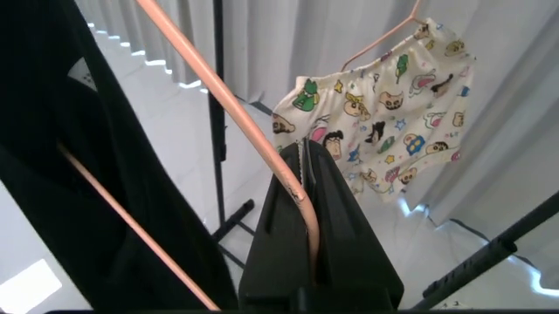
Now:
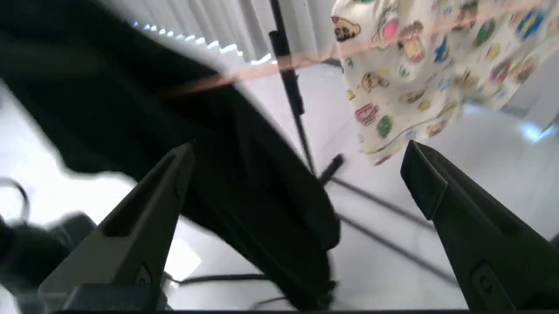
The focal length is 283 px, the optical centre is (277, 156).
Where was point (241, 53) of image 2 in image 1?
[170, 72]
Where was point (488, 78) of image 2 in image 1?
[383, 178]
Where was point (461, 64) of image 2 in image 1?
[366, 164]
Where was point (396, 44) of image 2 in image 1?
[321, 144]
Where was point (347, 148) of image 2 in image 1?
[258, 195]
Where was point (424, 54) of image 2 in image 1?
[341, 155]
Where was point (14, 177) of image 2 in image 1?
out of view
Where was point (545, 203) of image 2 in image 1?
[407, 269]
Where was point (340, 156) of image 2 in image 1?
[250, 202]
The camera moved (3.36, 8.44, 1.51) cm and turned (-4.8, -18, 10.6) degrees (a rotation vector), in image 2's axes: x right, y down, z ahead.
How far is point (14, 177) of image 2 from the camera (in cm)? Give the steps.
In image 1: out of view, so can't triangulate
Estimated depth ~ 193.2 cm
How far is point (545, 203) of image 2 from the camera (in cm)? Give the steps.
In image 1: (407, 269)
Lens distortion: too large to triangulate
Estimated depth ~ 96.6 cm
